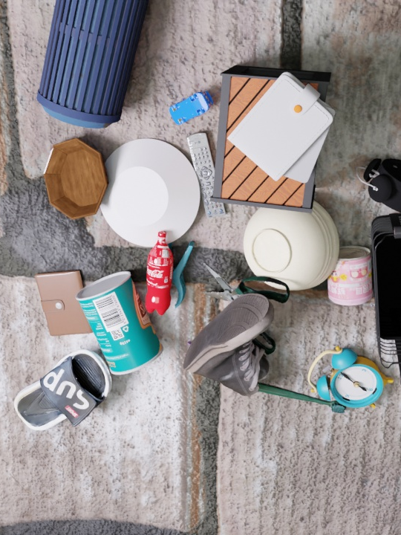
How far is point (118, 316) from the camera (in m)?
1.100
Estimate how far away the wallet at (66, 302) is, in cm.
121.3
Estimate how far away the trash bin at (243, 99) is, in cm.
96.3
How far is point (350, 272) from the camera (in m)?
1.012
